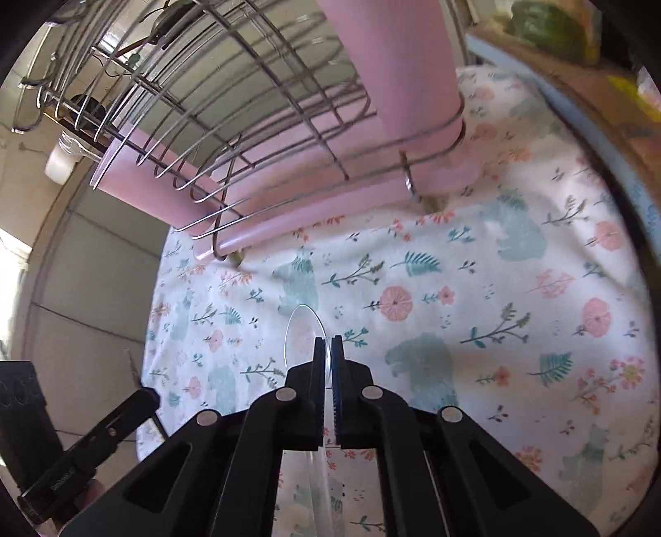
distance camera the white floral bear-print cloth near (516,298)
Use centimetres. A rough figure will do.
~12 cm
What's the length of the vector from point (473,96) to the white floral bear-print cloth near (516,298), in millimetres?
~198 mm
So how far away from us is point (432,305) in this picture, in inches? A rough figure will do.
~6 in
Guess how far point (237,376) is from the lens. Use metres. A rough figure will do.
~0.19 m
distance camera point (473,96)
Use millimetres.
~167 mm
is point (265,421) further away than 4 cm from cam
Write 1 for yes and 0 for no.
1
